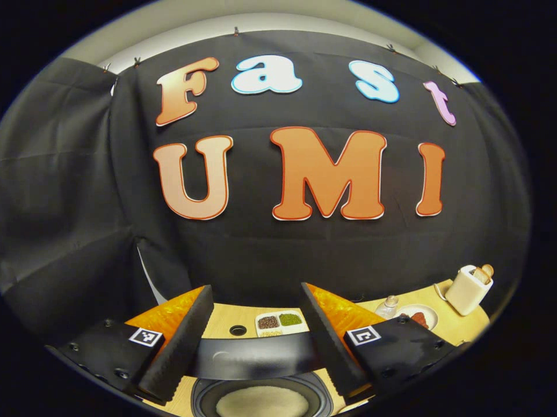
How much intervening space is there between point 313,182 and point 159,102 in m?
0.68

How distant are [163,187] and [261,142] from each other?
41.6 cm

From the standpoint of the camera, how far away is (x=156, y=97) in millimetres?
500

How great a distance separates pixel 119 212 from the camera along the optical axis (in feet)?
1.89

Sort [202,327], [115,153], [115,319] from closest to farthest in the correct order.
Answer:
[202,327] → [115,319] → [115,153]

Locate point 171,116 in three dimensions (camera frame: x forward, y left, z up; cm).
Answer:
(52.1, 37.9, 39.3)

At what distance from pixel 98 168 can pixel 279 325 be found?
964mm

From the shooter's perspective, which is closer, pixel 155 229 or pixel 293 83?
pixel 293 83

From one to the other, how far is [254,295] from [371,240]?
497mm

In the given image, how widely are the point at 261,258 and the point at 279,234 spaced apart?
0.12 metres

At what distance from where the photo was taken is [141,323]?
66 mm

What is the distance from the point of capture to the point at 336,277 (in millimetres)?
609

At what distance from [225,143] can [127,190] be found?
0.51 metres

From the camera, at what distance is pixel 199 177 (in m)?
0.57

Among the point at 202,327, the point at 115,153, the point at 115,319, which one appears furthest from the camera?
the point at 115,153

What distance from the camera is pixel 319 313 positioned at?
4.06 inches

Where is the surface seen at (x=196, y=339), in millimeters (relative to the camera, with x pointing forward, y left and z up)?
(85, 50, -99)

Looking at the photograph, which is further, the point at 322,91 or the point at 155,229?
the point at 155,229

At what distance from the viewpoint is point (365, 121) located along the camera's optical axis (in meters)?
0.49

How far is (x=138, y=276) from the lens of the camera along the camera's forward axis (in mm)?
623

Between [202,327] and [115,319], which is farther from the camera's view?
[115,319]

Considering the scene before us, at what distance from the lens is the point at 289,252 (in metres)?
0.60

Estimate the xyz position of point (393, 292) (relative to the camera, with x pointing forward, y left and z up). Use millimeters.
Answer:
(606, -508, -398)
